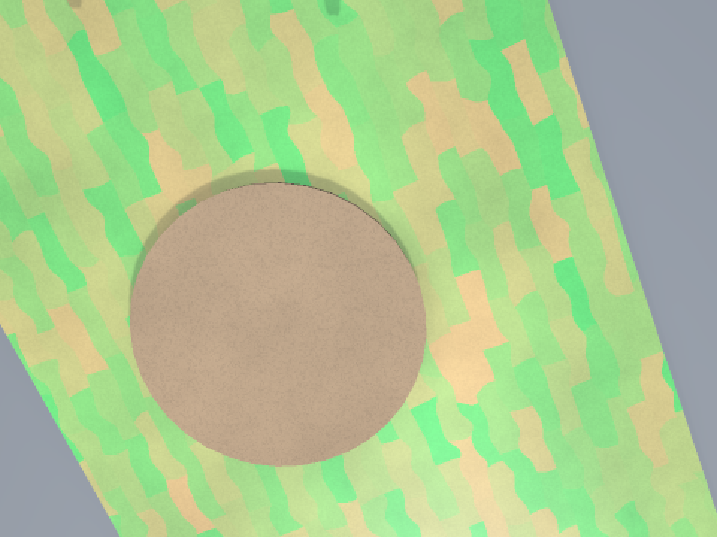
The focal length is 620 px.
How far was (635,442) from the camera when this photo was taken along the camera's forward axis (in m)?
0.23

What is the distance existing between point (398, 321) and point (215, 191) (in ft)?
0.25

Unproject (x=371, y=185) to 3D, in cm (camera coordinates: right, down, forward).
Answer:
(0.4, -2.8, 20.9)

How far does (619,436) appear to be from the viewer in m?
0.23

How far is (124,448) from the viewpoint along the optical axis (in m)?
0.23

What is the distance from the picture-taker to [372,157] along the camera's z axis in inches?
8.15

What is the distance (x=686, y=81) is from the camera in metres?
0.20

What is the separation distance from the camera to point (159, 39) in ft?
0.65

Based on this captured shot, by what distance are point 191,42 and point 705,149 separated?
0.571ft

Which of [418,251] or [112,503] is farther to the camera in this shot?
[112,503]

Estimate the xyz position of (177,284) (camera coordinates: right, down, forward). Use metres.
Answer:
(-0.063, 0.005, 0.212)

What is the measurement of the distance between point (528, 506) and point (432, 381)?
0.06 m

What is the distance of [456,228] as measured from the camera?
0.696ft

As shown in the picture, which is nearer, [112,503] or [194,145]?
[194,145]

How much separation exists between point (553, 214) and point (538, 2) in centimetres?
6.8

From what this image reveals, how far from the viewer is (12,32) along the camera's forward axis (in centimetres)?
19.8

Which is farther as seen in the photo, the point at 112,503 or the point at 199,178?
the point at 112,503
